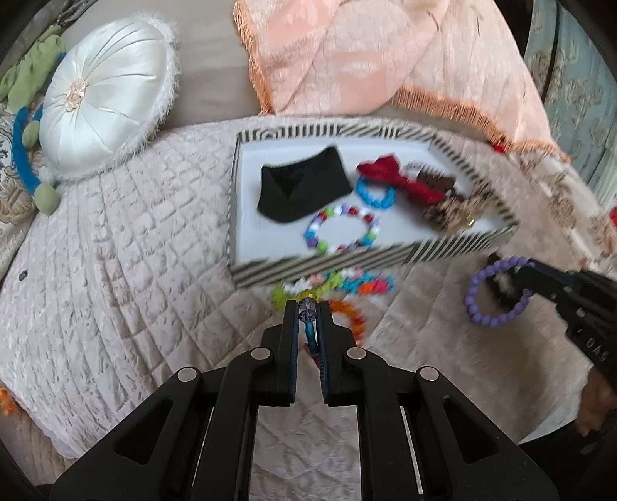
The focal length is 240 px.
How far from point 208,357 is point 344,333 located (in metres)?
0.112

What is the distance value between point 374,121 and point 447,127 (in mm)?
207

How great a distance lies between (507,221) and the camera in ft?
0.726

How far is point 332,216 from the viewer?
0.238m

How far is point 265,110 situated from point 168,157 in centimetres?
23.0

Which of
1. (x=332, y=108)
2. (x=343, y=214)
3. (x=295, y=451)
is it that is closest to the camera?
(x=295, y=451)

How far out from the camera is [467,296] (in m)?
0.183

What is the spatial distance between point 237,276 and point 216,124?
15.91 inches

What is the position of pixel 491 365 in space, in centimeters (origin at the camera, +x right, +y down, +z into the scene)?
(16.2, 9.7, 14.2)

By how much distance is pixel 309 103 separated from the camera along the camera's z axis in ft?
1.360

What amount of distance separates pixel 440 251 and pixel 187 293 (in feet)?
0.758

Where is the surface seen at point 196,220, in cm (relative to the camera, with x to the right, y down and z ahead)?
(-11.9, -3.6, 24.0)

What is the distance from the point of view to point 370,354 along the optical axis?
0.077 meters

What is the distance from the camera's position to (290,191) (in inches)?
7.90

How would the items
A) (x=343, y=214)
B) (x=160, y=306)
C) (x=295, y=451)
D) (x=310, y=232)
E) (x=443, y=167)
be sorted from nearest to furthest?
(x=295, y=451) < (x=160, y=306) < (x=310, y=232) < (x=343, y=214) < (x=443, y=167)

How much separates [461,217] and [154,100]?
20.06 inches

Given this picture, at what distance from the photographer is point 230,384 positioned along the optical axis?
0.208 ft

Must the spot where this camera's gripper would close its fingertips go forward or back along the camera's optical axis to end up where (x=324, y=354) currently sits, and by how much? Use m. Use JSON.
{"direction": "back", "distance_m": 0.048}

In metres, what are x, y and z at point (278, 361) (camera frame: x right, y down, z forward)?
(-0.010, 0.039, 0.079)

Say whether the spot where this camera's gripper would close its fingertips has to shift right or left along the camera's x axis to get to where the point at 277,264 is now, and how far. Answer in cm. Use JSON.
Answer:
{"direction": "left", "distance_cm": 2.0}

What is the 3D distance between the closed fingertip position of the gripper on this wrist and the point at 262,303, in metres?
0.060

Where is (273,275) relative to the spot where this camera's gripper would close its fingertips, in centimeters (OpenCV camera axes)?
(-2.4, -1.8, 4.8)

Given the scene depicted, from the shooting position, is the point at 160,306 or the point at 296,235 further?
the point at 296,235

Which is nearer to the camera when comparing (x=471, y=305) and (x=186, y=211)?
(x=471, y=305)

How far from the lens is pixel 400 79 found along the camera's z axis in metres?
0.355

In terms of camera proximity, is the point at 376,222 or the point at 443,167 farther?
the point at 443,167

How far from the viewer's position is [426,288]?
19.2 centimetres
